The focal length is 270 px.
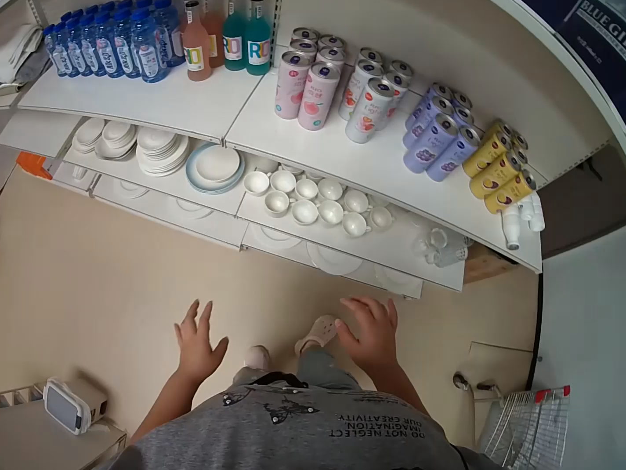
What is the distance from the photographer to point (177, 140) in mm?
802

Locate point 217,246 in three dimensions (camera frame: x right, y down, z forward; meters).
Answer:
(-0.432, 0.051, 1.182)

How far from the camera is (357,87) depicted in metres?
0.480

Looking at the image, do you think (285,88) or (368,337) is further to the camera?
(285,88)

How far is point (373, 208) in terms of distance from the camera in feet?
2.981

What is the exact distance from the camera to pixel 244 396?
0.714 ft

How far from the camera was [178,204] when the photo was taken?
3.484ft

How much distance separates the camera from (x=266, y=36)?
1.549ft

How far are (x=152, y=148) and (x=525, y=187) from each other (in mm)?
1045

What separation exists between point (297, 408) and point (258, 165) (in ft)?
2.630

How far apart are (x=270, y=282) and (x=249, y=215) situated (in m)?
0.464

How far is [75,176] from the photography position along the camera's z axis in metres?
1.053

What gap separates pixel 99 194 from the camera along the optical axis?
1.066 meters

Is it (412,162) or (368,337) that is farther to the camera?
(412,162)

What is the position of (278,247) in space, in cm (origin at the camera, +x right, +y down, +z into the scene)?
(-15.4, 5.5, 119.3)

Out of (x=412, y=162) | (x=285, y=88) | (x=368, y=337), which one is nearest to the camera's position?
(x=368, y=337)

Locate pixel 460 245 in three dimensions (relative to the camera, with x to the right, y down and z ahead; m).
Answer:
(0.519, 0.034, 0.849)

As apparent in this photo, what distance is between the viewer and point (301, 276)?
4.102 ft

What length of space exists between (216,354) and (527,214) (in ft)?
2.774

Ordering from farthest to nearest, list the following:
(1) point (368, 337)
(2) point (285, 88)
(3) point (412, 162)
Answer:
(3) point (412, 162), (2) point (285, 88), (1) point (368, 337)

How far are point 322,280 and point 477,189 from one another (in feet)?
2.752

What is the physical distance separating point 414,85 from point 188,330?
0.710 m
